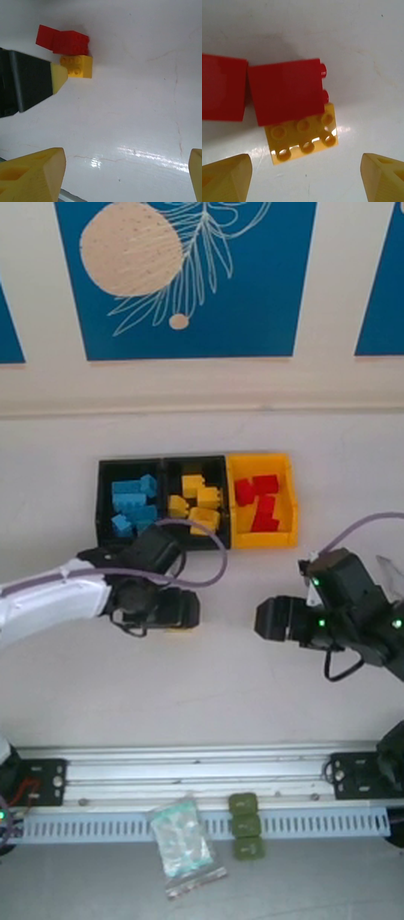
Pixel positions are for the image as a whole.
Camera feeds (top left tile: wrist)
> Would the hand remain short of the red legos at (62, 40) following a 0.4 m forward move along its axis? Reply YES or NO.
NO
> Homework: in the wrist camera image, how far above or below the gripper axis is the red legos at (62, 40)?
up 0.027 m
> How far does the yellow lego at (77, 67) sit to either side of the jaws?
left 0.070 m
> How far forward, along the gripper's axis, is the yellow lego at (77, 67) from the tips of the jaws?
about 0.171 m
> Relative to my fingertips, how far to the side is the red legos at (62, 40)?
left 0.090 m
